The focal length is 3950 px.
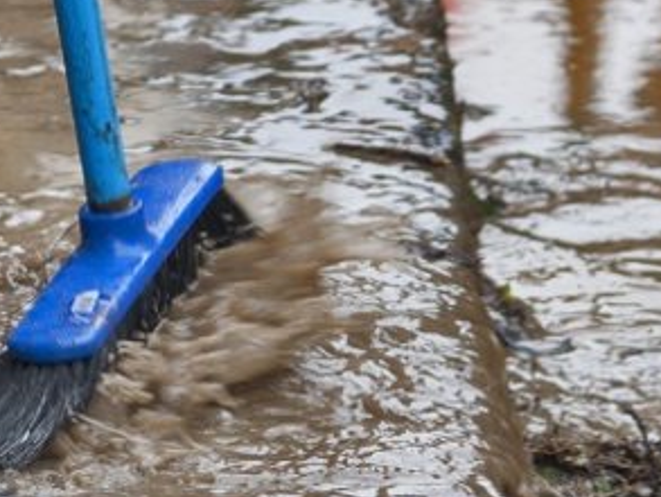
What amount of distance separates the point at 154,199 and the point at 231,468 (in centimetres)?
82

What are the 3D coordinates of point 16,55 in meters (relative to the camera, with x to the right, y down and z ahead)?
(-0.47, -0.29, 5.94)

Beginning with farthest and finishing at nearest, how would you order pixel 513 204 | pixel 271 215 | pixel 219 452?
pixel 513 204 → pixel 271 215 → pixel 219 452

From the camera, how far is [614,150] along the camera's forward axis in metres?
6.39

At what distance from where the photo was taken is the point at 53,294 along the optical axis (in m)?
4.22

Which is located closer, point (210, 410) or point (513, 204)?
point (210, 410)

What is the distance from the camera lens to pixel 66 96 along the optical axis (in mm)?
5627

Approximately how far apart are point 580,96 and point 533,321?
1515mm

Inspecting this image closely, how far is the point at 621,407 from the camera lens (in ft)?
16.1

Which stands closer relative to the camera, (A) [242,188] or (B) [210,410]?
(B) [210,410]

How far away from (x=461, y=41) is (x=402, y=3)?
0.89 m

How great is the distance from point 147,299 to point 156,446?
46 cm

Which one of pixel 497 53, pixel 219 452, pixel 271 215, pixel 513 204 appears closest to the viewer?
pixel 219 452

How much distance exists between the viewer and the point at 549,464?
4.56m

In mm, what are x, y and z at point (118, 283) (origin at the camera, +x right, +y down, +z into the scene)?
(-226, 37, 4221)

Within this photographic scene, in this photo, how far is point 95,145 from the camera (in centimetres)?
441

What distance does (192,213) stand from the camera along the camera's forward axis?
4647 millimetres

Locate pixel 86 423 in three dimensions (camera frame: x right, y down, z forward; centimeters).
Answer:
(-24, 17, 395)

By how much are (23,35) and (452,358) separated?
1.91 metres

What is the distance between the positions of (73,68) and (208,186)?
0.40 metres

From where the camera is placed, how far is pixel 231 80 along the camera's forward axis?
5.81 m

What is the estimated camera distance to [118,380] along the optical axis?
4.11 metres

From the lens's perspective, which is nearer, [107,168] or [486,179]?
[107,168]
